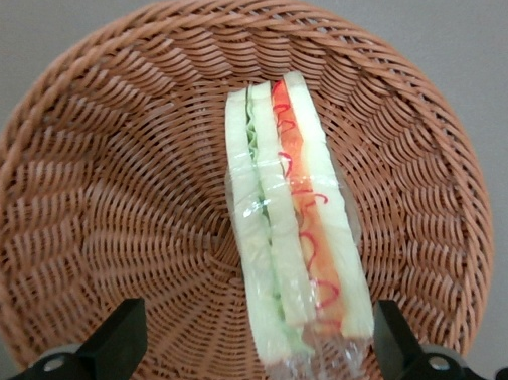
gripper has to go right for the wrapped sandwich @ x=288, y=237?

yep

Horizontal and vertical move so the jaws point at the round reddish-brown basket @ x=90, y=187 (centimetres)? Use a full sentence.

Depth aside, aligning with the round reddish-brown basket @ x=90, y=187 needs a move of 12.1 cm to the left and 3.2 cm up.

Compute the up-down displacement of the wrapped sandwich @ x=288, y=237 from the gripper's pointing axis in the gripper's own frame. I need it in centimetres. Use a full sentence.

Relative to where the jaws point in the wrist view, the wrapped sandwich @ x=288, y=237 is 2.8 cm up.

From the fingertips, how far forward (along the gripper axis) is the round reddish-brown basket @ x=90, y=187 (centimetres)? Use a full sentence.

The fingertips would draw even with the round reddish-brown basket @ x=90, y=187 after a forward move of 10.0 cm.

